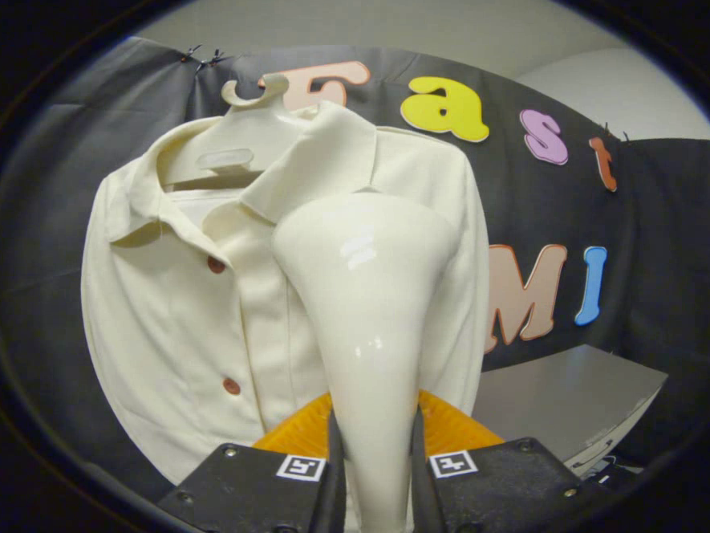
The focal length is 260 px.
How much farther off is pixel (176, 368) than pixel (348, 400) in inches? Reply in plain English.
Behind pixel (348, 400), at a greater camera distance, sits pixel (176, 368), by 2.5 inches.
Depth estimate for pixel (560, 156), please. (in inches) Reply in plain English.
Pixel (560, 156) sits 21.4 inches from the camera.
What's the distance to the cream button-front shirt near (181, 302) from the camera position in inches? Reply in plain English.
The depth of the cream button-front shirt near (181, 302) is 6.2 inches.
